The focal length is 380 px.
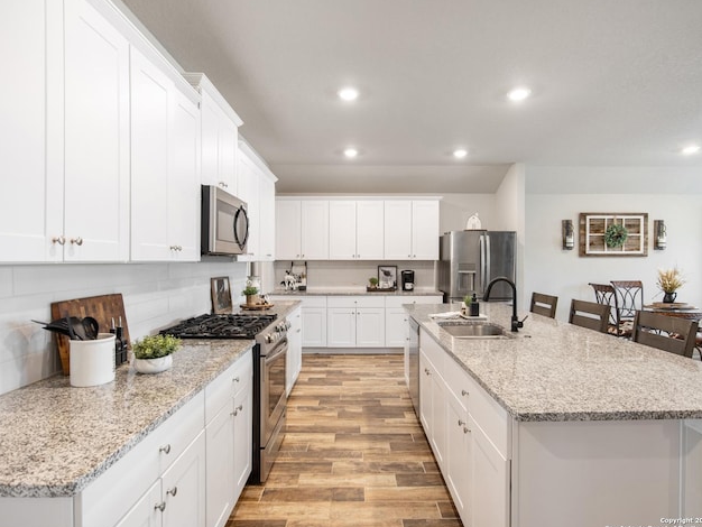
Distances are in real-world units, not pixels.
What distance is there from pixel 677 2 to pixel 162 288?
3.33m

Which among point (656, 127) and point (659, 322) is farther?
point (656, 127)

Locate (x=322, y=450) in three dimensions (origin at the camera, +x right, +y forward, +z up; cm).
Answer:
(-20, 270, -132)

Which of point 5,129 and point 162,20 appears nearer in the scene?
point 5,129

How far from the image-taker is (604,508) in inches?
47.9

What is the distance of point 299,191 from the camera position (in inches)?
242

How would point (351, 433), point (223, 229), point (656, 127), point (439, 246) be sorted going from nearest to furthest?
point (223, 229)
point (351, 433)
point (656, 127)
point (439, 246)

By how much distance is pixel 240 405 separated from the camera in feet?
6.58

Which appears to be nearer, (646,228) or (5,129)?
(5,129)

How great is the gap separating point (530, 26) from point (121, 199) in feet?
7.69

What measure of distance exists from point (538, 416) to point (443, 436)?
3.86 ft

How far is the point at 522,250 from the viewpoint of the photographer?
531 cm

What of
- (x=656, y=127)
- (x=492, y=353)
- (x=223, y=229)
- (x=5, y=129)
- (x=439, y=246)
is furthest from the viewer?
(x=439, y=246)

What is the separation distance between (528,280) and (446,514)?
196 inches

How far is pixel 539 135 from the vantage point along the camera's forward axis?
4.18 meters

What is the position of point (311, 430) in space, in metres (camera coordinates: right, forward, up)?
(-0.31, 3.02, -1.32)

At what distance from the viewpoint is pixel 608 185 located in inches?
238

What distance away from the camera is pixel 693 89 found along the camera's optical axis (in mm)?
3064

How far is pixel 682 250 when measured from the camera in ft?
20.5

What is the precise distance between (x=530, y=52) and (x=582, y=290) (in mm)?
4919

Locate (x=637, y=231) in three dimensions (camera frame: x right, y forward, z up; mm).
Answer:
(4710, 6236, 524)

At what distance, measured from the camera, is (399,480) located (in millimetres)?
2331

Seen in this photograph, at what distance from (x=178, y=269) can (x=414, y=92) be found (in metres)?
2.27
